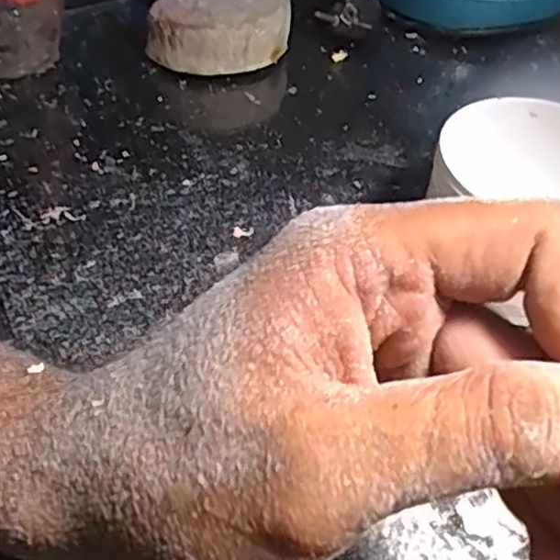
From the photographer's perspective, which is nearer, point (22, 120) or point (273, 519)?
point (273, 519)

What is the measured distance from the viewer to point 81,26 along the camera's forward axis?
459 millimetres

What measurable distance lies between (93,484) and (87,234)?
200 mm

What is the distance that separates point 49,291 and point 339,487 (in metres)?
0.216

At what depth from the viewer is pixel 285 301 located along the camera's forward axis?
133 millimetres

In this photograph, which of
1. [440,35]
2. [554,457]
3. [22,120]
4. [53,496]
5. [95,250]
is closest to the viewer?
[554,457]

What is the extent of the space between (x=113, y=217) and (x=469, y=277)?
23.6cm

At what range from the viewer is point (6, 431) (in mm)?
162

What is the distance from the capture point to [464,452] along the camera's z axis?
0.380 feet

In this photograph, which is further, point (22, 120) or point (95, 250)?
point (22, 120)

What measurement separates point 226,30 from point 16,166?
0.142 m

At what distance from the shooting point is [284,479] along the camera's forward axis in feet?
0.393

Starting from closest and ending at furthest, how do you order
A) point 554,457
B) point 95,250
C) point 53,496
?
point 554,457 < point 53,496 < point 95,250

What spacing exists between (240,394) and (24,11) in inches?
13.31

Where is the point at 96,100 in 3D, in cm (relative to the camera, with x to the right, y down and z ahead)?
(-10.8, -10.6, 39.7)

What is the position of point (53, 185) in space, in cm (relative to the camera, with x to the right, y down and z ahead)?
(-11.5, -4.8, 34.6)

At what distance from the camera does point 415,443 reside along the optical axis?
0.117 metres

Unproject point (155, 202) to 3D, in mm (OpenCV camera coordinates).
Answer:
(-63, -39, 342)

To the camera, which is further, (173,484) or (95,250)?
(95,250)

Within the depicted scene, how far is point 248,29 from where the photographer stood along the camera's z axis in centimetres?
39.6

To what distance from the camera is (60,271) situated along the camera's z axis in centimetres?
30.9

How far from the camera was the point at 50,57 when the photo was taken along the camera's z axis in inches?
16.56

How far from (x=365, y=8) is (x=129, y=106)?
169mm
